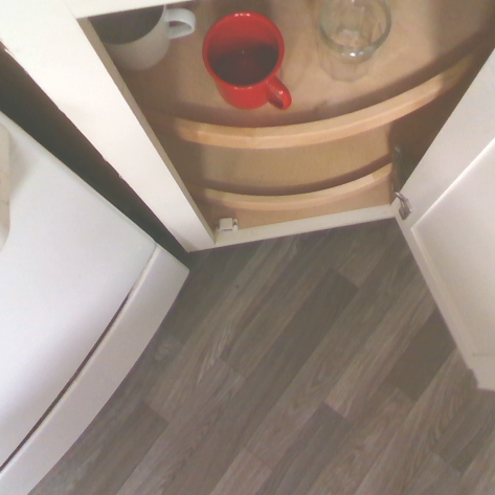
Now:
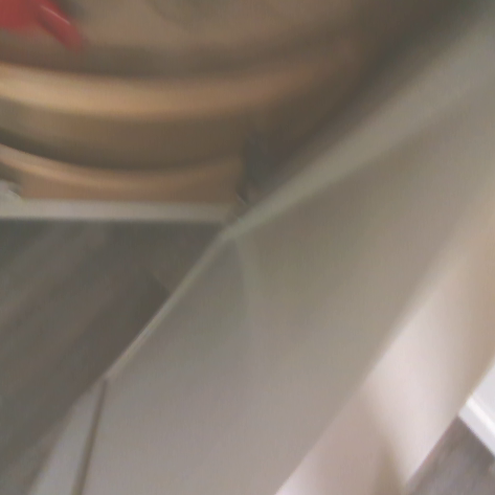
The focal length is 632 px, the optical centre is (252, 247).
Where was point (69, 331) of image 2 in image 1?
[284, 324]
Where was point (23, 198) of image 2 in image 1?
[240, 228]
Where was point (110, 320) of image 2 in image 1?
[312, 312]
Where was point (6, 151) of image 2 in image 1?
[228, 195]
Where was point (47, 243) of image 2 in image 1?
[258, 261]
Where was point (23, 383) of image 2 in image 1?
[257, 366]
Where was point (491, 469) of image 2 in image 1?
out of view
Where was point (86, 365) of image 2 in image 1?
[300, 348]
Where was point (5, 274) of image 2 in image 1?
[233, 287]
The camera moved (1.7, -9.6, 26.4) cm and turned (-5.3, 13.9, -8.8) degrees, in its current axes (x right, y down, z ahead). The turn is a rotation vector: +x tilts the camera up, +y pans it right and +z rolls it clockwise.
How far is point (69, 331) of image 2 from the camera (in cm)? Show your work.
In image 1: (284, 324)
Lens distortion: small
Corrected for the turn = (284, 324) rotated by (5.3, -13.9, 8.8) degrees = (122, 258)
Shift in y = 258 − 331 = -73 px
Pixels from centre = 258 − 247 = 11 px
Depth = (focal length × move down − pixels from centre × move ahead) / shift = (632 × (-9.6) − 11 × 26.4) / (-73) = (-6067.2 − 290.4) / (-73) = -6357.6 / (-73) = 87.1 cm
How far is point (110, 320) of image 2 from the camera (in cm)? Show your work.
In image 1: (312, 312)
Lens distortion: small
Corrected for the turn = (312, 312) rotated by (5.3, -13.9, 8.8) degrees = (152, 250)
Shift in y = 250 − 320 = -70 px
Pixels from centre = 250 − 247 = 3 px
Depth = (focal length × move down − pixels from centre × move ahead) / shift = (632 × (-9.6) − 3 × 26.4) / (-70) = (-6067.2 − 79.2) / (-70) = -6146.4 / (-70) = 87.8 cm
